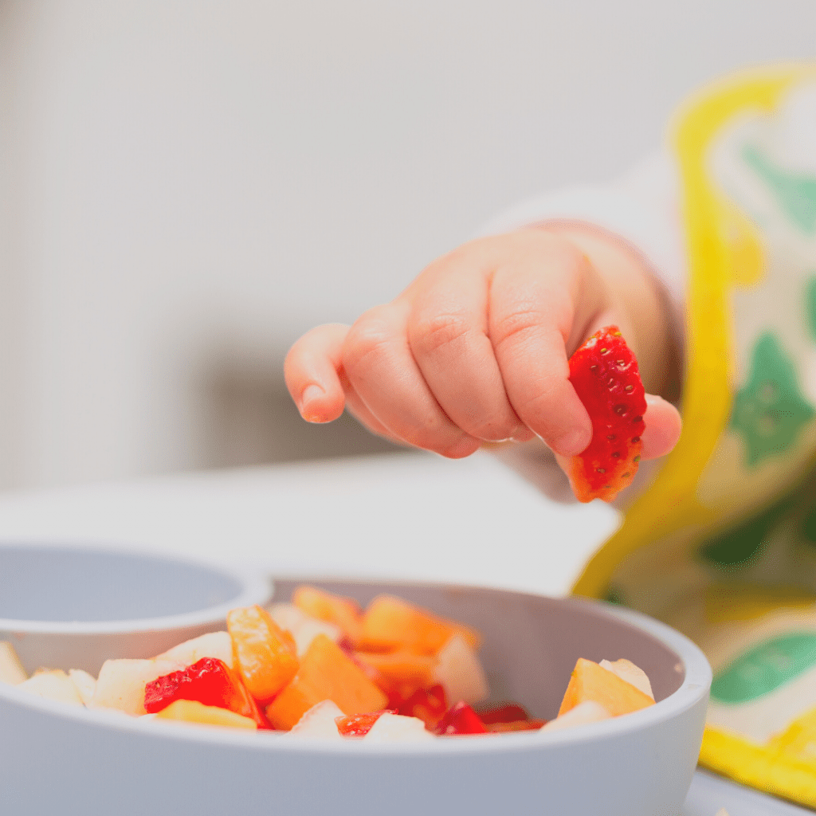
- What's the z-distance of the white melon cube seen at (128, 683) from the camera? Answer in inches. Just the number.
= 10.2
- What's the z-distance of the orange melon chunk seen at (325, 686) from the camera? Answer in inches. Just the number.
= 10.6
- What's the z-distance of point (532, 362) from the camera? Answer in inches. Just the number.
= 10.3
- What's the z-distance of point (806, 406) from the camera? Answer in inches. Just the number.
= 14.6
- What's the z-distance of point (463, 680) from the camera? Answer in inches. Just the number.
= 12.0
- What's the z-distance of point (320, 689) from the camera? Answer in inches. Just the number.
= 10.5
